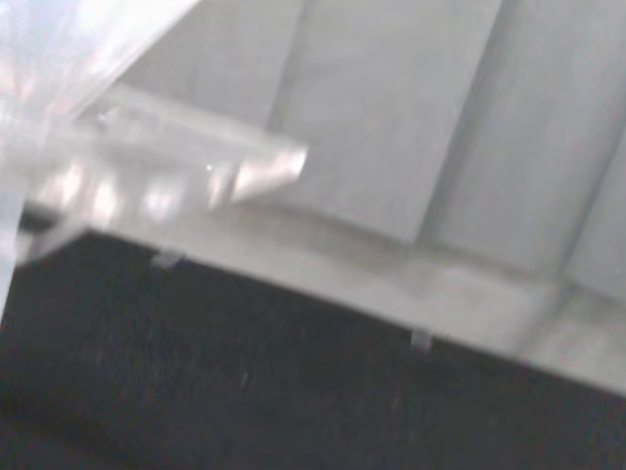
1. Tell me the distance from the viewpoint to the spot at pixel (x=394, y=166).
90.7 cm
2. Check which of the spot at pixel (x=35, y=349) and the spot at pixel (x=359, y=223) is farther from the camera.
the spot at pixel (x=359, y=223)
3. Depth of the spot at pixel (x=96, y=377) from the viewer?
39.4 cm
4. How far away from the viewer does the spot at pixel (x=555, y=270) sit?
94.5 cm
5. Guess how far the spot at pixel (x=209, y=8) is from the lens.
90.2 cm
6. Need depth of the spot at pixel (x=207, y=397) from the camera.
40.6 cm
